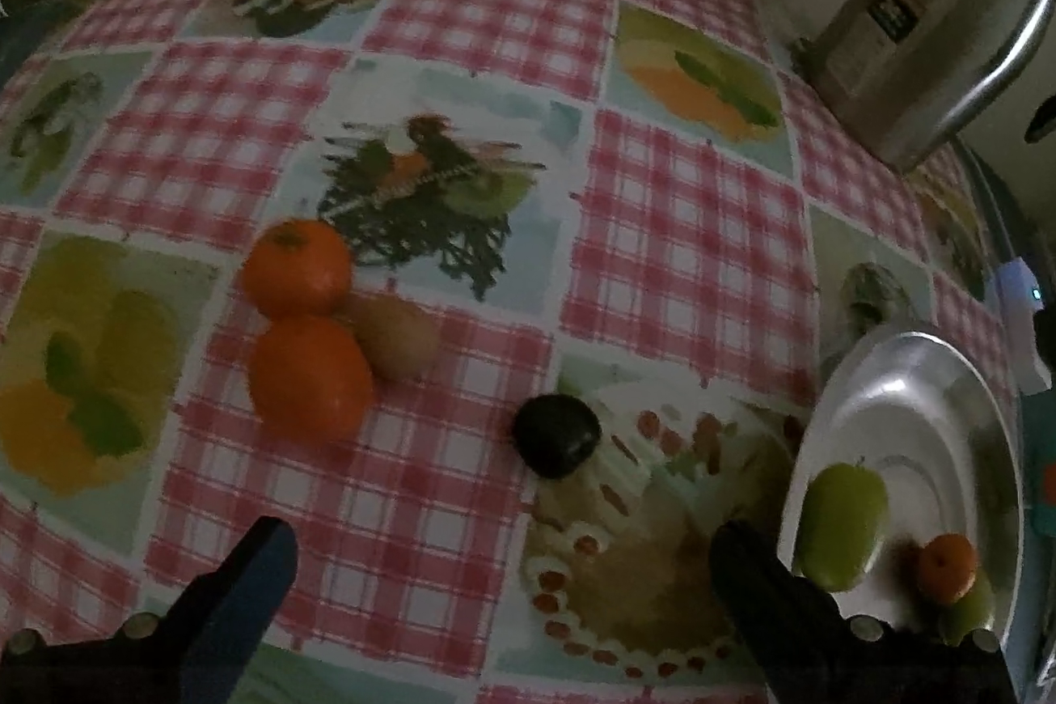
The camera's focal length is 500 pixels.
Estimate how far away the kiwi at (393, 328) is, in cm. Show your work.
Real size ~ 3.1 cm
Edges: (371, 293), (422, 374)
Size in the image = sqrt((422 - 371)**2 + (374 - 293)**2) = 96 px
Depth = focal length * real size / size in the image = 500 * 3.1 / 96 = 16.1 cm
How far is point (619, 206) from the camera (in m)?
0.199
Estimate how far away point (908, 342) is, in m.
0.175
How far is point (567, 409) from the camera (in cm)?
15.4
